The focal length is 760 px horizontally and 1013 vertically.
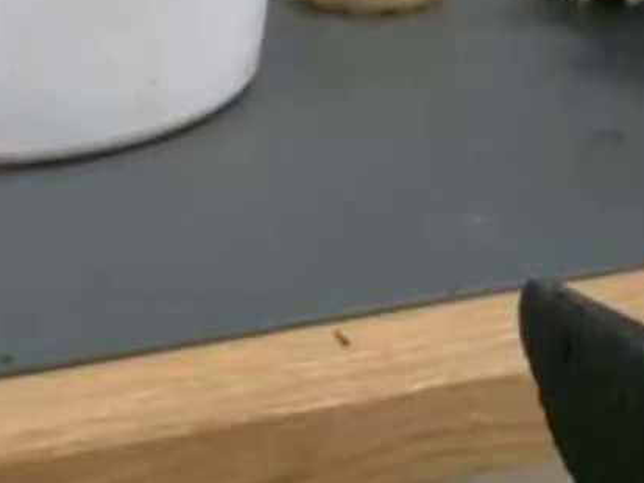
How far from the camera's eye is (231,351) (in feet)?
0.617

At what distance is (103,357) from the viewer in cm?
18.1

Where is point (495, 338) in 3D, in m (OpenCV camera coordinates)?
(0.042, 0.018, 0.200)

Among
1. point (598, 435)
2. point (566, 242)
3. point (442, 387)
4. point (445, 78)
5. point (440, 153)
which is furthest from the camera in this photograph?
point (445, 78)

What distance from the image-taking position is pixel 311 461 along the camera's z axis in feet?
0.586

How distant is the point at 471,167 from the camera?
10.90 inches

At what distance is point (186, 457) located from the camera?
16.7cm

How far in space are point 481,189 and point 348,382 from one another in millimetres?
100

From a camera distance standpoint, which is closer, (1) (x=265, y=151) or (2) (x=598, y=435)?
(2) (x=598, y=435)

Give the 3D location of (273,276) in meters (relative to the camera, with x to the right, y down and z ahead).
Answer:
(-0.014, 0.007, 0.215)

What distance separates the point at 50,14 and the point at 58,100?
2.4 centimetres

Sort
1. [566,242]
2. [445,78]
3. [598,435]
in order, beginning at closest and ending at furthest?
1. [598,435]
2. [566,242]
3. [445,78]

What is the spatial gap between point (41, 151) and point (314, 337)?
0.416 ft

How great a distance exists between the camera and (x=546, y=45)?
39.2 cm

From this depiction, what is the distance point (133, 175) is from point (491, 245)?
119mm

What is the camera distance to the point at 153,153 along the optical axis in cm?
27.9

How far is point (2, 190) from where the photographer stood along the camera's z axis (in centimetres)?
24.8

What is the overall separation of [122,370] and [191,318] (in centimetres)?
2.3

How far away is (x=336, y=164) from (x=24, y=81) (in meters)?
0.111

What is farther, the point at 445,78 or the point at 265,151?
the point at 445,78

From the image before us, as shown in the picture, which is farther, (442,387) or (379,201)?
(379,201)

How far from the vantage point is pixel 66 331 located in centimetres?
18.7

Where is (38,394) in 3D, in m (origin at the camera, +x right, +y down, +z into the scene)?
(-0.067, 0.027, 0.170)
